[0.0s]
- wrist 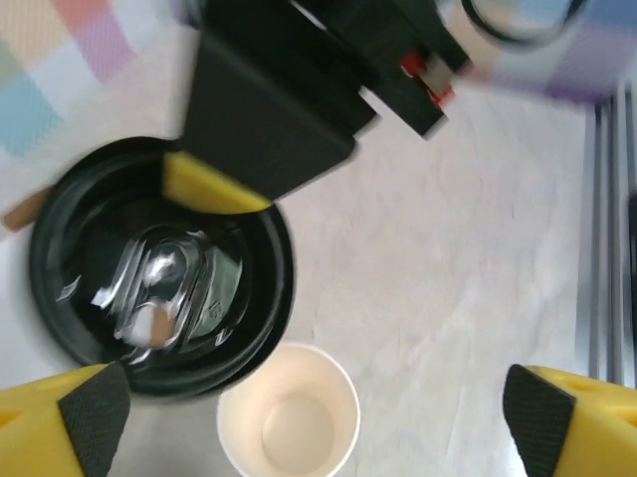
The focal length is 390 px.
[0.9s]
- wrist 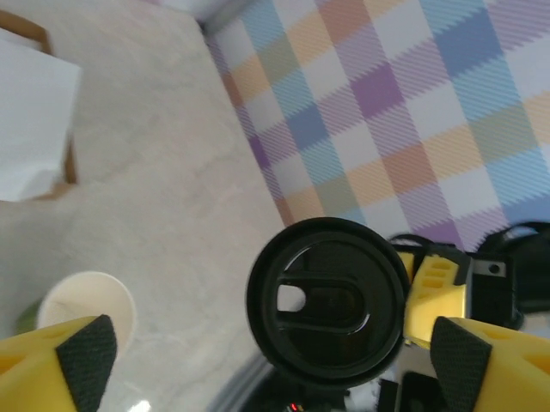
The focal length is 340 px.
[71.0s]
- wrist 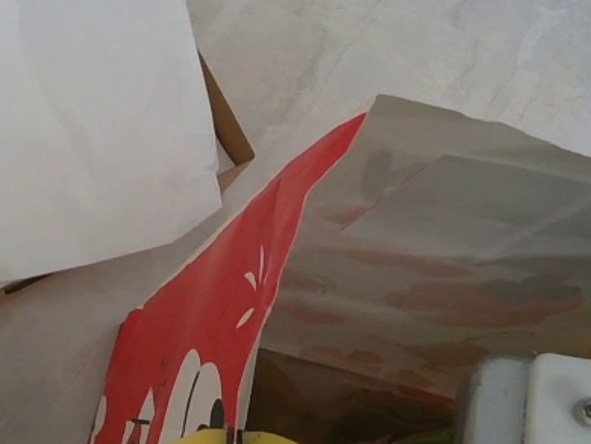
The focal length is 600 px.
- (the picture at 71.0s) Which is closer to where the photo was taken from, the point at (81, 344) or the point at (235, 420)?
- the point at (235, 420)
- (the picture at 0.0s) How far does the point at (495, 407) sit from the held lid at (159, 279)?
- roughly 324 mm
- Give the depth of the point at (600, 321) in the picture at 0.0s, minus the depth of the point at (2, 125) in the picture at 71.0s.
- 103 mm
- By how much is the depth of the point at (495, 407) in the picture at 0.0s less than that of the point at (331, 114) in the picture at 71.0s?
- 77 mm
